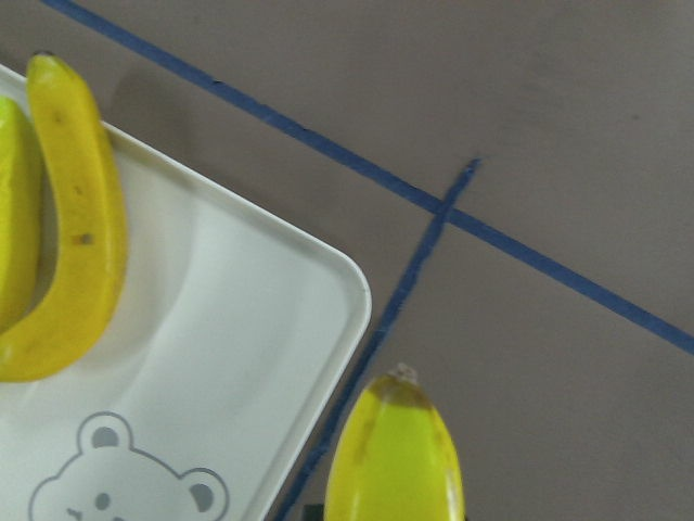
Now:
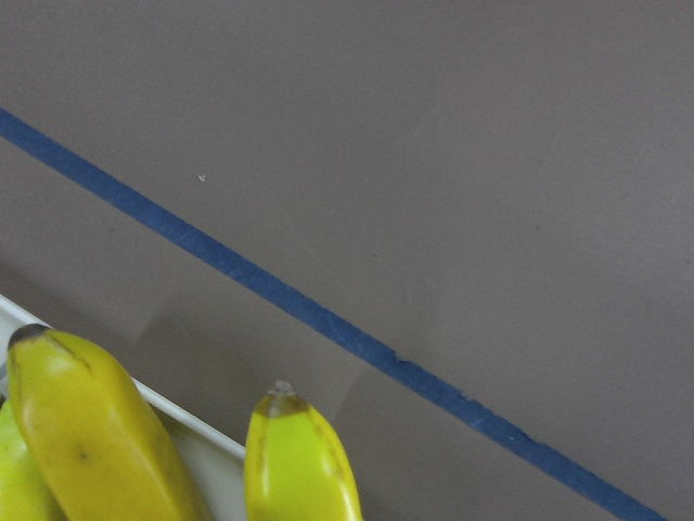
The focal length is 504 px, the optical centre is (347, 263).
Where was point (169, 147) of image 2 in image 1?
out of view
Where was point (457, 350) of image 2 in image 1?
[253, 73]
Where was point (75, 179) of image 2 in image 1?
out of view
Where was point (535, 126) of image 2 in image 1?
out of view
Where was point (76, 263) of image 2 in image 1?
out of view
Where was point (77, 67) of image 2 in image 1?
out of view
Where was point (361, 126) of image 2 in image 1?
out of view
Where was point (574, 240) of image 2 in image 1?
out of view
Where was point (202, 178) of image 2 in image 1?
out of view
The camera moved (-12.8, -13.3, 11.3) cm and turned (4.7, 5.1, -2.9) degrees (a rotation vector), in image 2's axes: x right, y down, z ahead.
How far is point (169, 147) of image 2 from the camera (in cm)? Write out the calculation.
Match in image 1: out of view, so can't triangulate
Estimated depth ~ 21.0 cm
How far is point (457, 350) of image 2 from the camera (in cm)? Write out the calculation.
Match in image 1: (253, 73)
Lens distortion: small
Without the rotation = (253, 73) rotated by (-4.7, -5.1, 2.9) degrees = (218, 110)
Shift in y = 110 - 350 = -240 px
Pixels from centre = 110 - 263 = -153 px
Depth = (focal length * move down - pixels from centre * move ahead) / shift = (504 * (-13.3) - (-153) * 11.3) / (-240) = (-6703.2 - (-1728.9)) / (-240) = -4974.3 / (-240) = 20.7 cm
